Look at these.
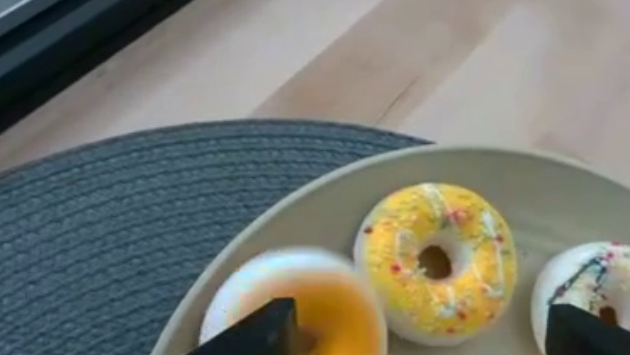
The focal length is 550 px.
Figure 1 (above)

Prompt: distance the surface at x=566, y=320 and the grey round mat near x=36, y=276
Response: About 16.2 cm.

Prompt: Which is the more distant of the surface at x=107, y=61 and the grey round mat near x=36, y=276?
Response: The surface at x=107, y=61.

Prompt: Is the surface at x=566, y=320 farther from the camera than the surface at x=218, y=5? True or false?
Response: False.

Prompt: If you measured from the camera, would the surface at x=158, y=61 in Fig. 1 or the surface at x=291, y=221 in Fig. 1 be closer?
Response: The surface at x=291, y=221 in Fig. 1.

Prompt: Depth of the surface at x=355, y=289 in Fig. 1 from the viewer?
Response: About 15.7 cm.

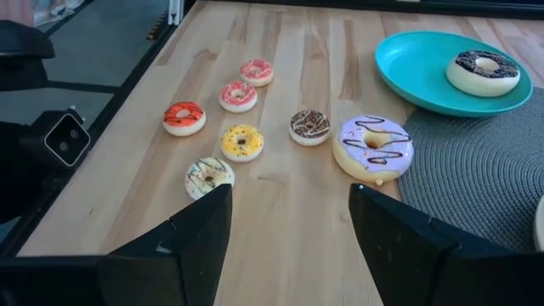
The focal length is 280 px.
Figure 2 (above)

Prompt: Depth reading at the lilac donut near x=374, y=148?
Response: About 30.5 cm.

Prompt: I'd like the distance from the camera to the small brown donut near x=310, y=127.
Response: About 31.7 cm.

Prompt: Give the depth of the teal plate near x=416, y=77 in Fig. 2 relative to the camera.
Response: About 40.0 cm.

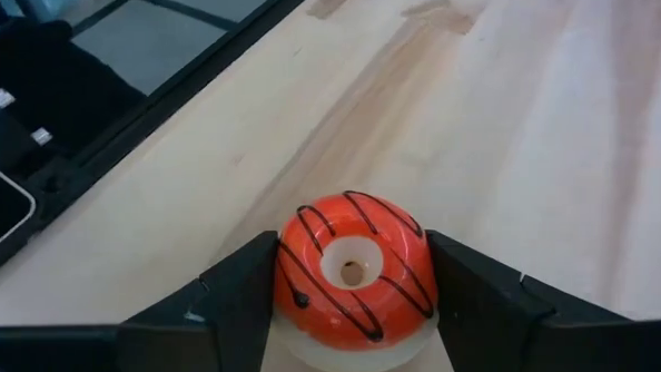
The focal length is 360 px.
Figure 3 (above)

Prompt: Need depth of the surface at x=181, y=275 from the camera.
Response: About 12.4 cm.

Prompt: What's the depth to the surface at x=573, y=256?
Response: About 12.6 cm.

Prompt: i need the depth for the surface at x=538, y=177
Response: About 14.5 cm.

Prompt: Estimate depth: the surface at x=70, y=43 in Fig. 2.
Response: About 205.9 cm.

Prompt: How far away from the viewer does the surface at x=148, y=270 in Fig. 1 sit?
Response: About 18.7 cm.

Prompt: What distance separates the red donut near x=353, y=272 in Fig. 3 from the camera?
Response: About 9.2 cm.

